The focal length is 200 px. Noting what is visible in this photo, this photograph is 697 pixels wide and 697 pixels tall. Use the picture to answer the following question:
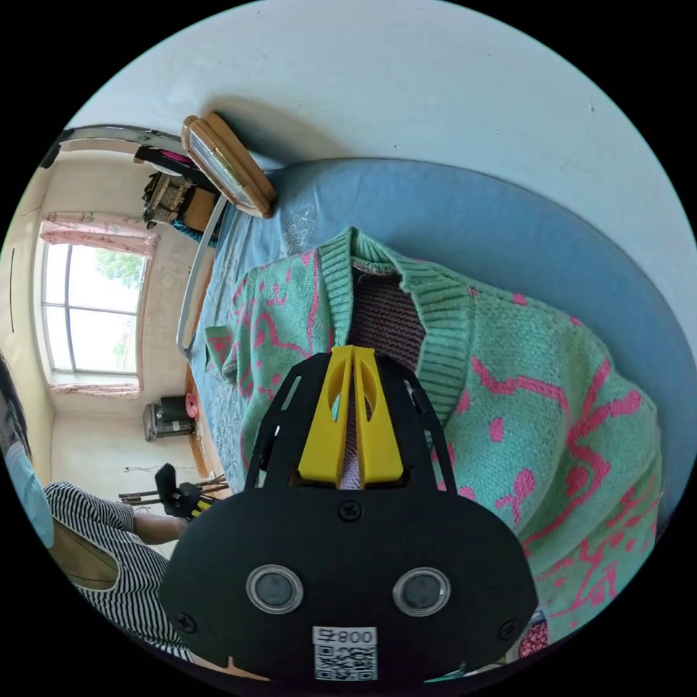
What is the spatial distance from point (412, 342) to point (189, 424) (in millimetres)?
5204

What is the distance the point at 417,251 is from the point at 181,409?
16.546ft

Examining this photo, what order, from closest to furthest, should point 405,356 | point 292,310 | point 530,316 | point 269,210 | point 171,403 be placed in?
1. point 530,316
2. point 405,356
3. point 292,310
4. point 269,210
5. point 171,403

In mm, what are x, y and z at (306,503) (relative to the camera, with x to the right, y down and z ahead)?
(-12, 41, 46)

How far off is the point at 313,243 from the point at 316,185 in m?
0.19

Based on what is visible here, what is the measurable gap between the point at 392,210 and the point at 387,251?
0.446ft

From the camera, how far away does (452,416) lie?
0.20m

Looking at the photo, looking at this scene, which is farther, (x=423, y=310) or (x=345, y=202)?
(x=345, y=202)

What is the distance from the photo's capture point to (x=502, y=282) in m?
0.19

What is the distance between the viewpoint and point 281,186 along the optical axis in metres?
0.51

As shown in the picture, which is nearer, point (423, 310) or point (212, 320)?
point (423, 310)

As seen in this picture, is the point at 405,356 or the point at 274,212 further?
the point at 274,212

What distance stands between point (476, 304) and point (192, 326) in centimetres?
408.6

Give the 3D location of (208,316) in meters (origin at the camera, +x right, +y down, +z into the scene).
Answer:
(-0.696, -0.187, 0.842)

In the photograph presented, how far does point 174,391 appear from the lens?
3.36 m

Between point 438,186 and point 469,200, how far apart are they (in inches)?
2.36

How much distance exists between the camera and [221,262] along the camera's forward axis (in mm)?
778

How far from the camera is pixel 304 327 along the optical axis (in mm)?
339

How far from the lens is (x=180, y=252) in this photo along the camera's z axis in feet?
7.17

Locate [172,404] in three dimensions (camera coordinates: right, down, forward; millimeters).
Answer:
(-3794, 1046, 3253)

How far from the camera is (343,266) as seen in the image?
0.907ft

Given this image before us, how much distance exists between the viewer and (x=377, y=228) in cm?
29.7

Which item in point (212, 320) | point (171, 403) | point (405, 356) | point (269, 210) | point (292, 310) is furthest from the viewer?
point (171, 403)
